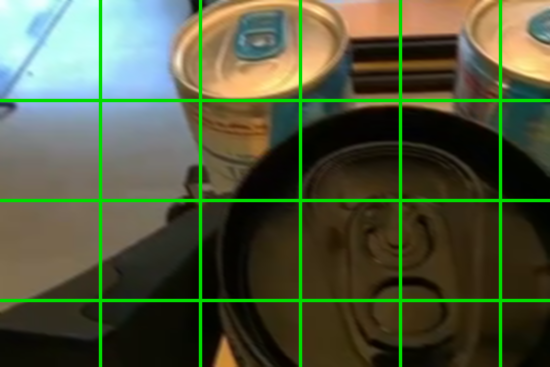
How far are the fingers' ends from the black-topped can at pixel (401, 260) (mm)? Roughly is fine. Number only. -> 29
